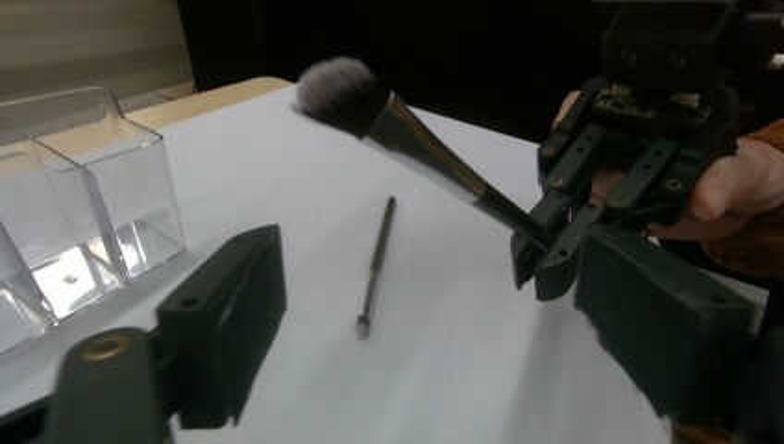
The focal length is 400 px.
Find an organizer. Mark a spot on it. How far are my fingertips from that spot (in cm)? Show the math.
Where the fingertips would meet: at (426, 248), depth ≈ 11.4 cm
Organizer: at (91, 228), depth ≈ 21.4 cm
Forward = object depth − fingertip depth = 21.4 − 11.4 = 10.0 cm
Right of the fingertips ≈ -17.2 cm
Down from the fingertips ≈ -0.4 cm
Straight-line distance = √(forward² + right² + down²) = √(10.0² + (-17.2)² + (-0.4)²) = 19.9 cm
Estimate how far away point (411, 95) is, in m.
1.129
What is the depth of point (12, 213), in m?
0.181
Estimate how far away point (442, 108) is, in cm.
109.1
